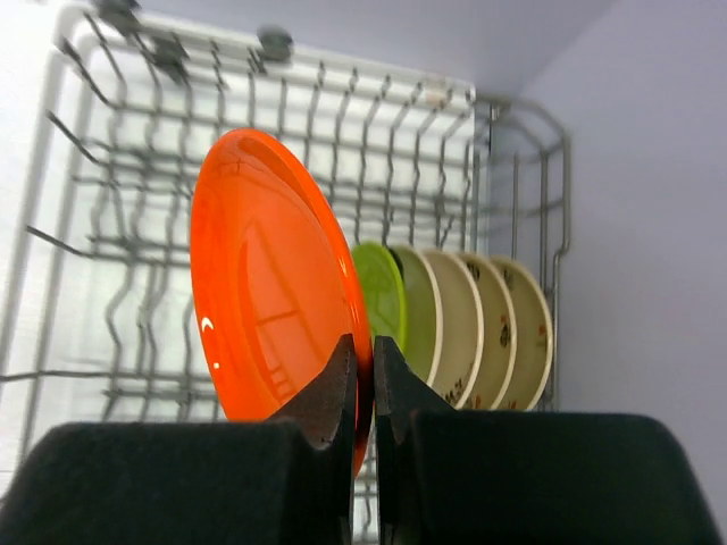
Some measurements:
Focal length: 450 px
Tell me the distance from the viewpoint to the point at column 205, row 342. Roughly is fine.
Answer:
23 cm
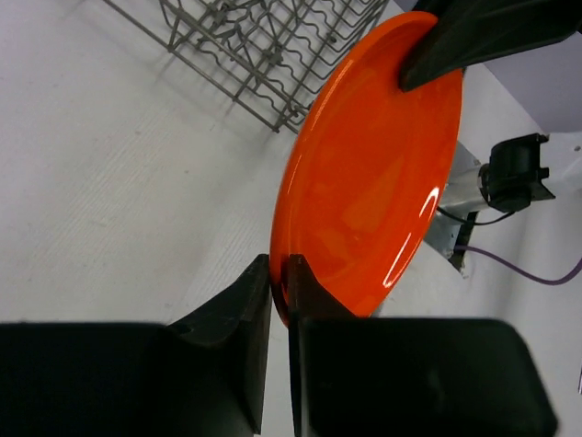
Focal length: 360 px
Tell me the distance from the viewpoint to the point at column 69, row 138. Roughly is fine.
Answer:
35 cm
